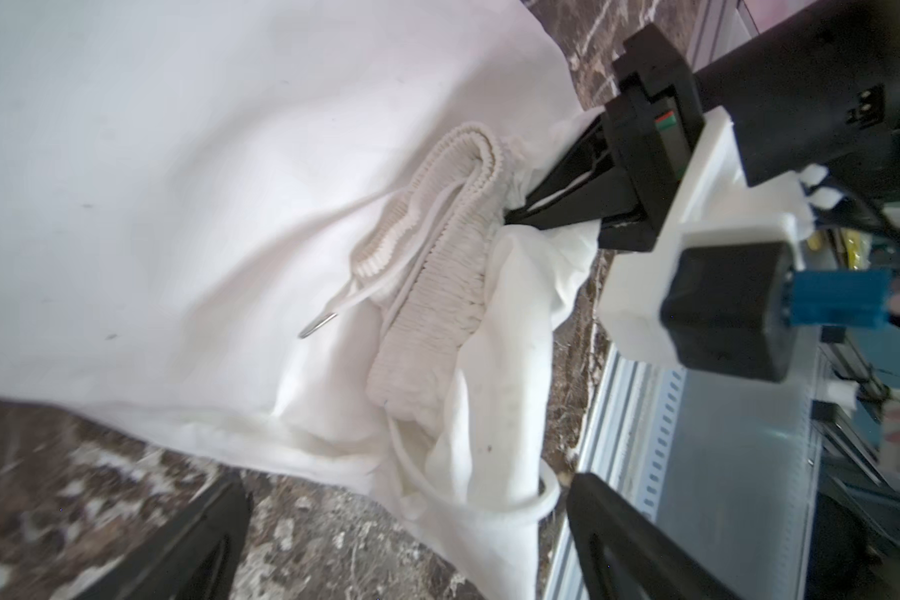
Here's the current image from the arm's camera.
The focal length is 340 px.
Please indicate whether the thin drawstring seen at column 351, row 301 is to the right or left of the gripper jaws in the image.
left
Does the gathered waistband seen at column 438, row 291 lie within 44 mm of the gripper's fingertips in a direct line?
nope
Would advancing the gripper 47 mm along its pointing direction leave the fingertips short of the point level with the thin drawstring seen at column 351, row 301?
yep
